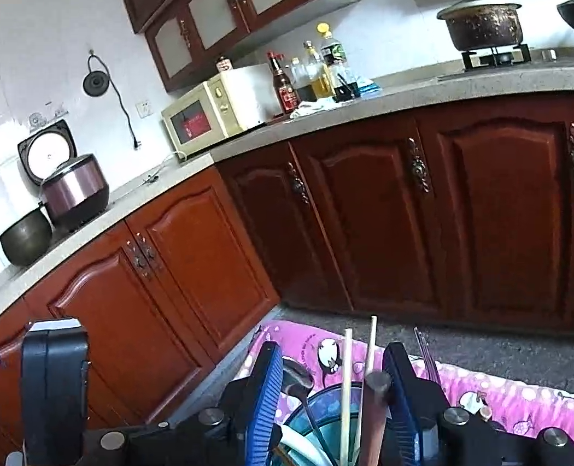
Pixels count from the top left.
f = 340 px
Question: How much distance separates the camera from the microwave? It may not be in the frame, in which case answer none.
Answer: 140cm

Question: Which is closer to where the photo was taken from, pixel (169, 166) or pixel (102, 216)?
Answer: pixel (102, 216)

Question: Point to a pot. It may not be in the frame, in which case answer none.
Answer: (482, 22)

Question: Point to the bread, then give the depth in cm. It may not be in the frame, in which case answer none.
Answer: none

